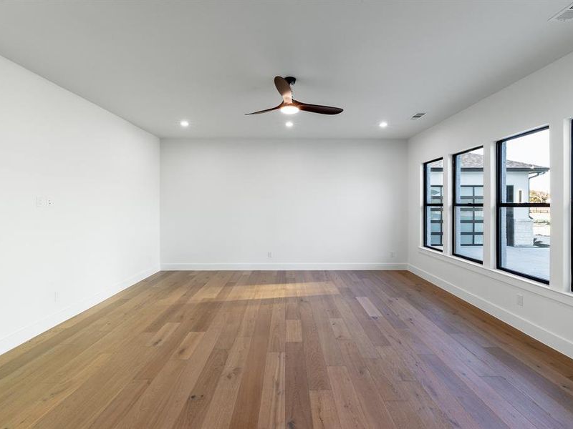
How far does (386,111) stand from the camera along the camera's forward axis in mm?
4236

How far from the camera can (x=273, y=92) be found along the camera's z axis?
11.6 feet

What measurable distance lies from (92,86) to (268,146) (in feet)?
10.5

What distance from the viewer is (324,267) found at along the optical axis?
6080mm

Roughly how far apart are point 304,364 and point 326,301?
5.54 ft

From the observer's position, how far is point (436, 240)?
16.9 ft

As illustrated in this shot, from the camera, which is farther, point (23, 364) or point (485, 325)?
point (485, 325)

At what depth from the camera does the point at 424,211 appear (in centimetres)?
558

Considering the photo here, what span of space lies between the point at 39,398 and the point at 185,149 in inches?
188

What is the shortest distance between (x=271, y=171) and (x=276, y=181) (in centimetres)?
24

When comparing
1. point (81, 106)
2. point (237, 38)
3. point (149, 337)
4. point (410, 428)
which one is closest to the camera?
point (410, 428)

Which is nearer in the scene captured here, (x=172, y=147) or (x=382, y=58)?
(x=382, y=58)

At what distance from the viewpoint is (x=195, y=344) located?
2.90 metres

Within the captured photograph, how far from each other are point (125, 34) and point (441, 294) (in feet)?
16.2

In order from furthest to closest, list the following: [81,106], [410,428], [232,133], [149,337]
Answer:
[232,133] → [81,106] → [149,337] → [410,428]

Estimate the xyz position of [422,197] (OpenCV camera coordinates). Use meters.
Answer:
(2.66, -0.32, 5.59)

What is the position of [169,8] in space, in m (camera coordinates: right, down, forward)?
(-0.82, -1.45, 2.09)

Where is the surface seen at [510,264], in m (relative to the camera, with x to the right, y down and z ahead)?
(2.70, 0.60, 3.43)

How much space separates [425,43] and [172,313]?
3.98m

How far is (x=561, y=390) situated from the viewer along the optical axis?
2060mm

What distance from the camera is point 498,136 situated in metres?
3.45

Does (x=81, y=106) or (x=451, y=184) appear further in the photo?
(x=451, y=184)

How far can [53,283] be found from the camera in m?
3.40
